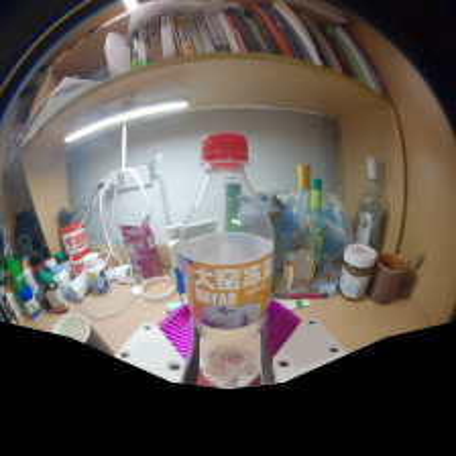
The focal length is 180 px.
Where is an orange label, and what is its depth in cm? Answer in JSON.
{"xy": [239, 292], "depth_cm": 8.9}
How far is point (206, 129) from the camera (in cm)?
54.2
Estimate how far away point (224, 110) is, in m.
0.52
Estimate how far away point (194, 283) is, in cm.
9.3
